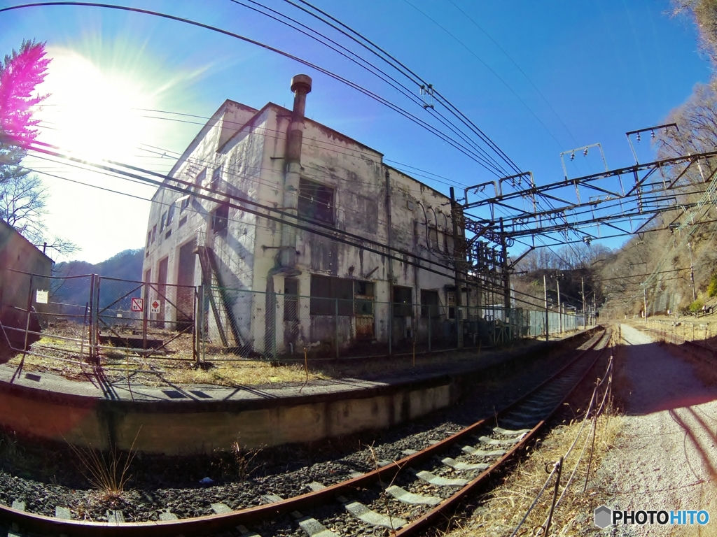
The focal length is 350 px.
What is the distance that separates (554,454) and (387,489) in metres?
3.09

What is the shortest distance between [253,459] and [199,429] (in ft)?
3.39

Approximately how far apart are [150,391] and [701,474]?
8316 mm

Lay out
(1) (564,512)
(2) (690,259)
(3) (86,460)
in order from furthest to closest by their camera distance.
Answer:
(2) (690,259) > (3) (86,460) > (1) (564,512)

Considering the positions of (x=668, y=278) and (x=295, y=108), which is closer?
(x=295, y=108)

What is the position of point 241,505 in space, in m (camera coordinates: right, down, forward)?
(-1.48, 2.99, 4.41)

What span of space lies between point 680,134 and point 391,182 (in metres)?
15.2

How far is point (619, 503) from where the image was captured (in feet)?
13.2

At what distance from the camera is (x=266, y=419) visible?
20.7ft

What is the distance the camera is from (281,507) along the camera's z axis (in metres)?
4.24

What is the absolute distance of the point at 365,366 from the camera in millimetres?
11266

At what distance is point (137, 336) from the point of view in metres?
12.2

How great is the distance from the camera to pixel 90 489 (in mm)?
4598

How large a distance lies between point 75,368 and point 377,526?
775 centimetres

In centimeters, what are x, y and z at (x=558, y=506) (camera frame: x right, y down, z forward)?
(226, 270, 396)

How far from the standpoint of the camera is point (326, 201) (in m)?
15.0

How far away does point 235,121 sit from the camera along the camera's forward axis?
1648 cm

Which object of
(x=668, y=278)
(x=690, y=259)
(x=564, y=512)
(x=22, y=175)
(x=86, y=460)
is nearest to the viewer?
(x=564, y=512)

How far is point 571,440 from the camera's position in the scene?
6457 mm

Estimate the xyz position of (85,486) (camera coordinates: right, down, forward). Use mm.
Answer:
(-3651, 2913, 4672)

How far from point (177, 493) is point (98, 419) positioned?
6.87 feet

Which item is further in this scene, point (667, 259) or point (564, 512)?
point (667, 259)
